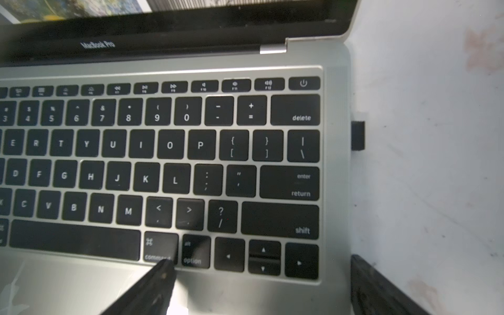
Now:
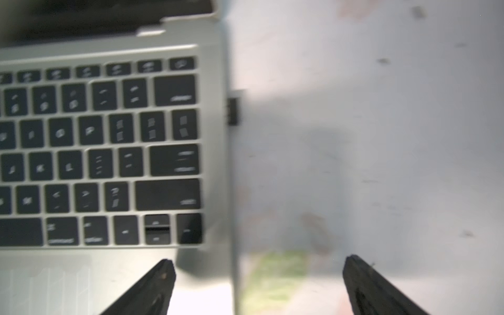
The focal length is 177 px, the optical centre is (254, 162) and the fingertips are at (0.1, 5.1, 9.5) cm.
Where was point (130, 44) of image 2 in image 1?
[250, 62]
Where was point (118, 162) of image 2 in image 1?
[226, 180]
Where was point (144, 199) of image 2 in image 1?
[252, 222]
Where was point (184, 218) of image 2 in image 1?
[297, 248]
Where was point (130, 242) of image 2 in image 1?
[232, 268]
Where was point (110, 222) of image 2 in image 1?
[212, 244]
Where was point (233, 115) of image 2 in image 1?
[356, 140]
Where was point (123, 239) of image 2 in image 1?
[224, 264]
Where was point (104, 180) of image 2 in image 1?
[211, 197]
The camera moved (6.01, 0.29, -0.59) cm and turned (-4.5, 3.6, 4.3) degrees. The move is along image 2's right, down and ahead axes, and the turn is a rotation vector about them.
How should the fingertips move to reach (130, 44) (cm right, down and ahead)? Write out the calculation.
Match in image 1: (250, 62)
Lens distortion: small
Corrected for the turn = (250, 62) rotated by (4.5, -3.6, -4.3) degrees = (230, 43)
Disparity in x = 230 − 130 = 100 px
Pixels from centre = 230 − 254 = -24 px
Depth = (focal length × move right − pixels from centre × move ahead) ÷ disparity = (177 × 6.01 − (-24) × (-0.59)) ÷ 100 = (1063.77 − 14.16) ÷ 100 = 1049.61 ÷ 100 = 10.5 cm
Right of the camera ≈ -7.4 cm
Down from the camera ≈ -6.6 cm
From the fingertips = (right, down, depth) − fingertips = (-7.4, -6.6, 10.5) − (0.1, 5.1, 9.5) = (-7.5, -11.7, 1.0) cm
Would the fingertips close on that exact spot? no
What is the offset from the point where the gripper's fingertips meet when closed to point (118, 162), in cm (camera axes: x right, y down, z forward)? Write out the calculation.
Match in image 1: (226, 180)
Lens distortion: small
Corrected for the turn = (226, 180) rotated by (4.5, -3.6, -4.3) degrees = (216, 169)
Disparity in x = 216 − 118 = 98 px
Pixels from centre = 216 − 254 = -38 px
Depth = (focal length × move right − pixels from centre × move ahead) ÷ disparity = (177 × 6.01 − (-38) × (-0.59)) ÷ 98 = (1063.77 − 22.42) ÷ 98 = 1041.35 ÷ 98 = 10.6 cm
Right of the camera = (x − centre x) × depth ÷ focal length = (118 − 254) × 10.6 ÷ 177 = -8.1 cm
Down from the camera = (y − centre y) × depth ÷ focal length = (162 − 162) × 10.6 ÷ 177 = 0.0 cm
From the fingertips = (right, down, depth) − fingertips = (-8.1, 0.0, 10.6) − (0.1, 5.1, 9.5) = (-8.2, -5.1, 1.1) cm
Would the fingertips close on that exact spot? no
